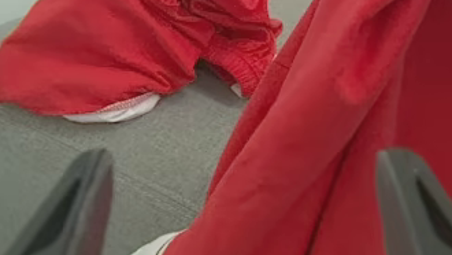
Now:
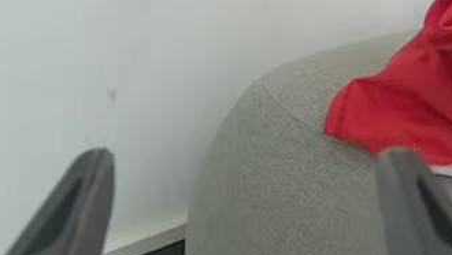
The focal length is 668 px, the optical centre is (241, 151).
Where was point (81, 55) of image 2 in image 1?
out of view
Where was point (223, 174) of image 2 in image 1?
out of view
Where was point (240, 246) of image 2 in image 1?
out of view
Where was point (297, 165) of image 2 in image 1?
out of view
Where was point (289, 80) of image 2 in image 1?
out of view
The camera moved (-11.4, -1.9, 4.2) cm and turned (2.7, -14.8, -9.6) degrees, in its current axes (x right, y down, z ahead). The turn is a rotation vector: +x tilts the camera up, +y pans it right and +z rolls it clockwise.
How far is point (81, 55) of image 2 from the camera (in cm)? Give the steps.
In image 1: out of view, so can't triangulate
Estimated depth ≈ 59.2 cm
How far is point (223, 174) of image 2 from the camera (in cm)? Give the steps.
In image 1: out of view, so can't triangulate
Estimated depth ≈ 56.2 cm
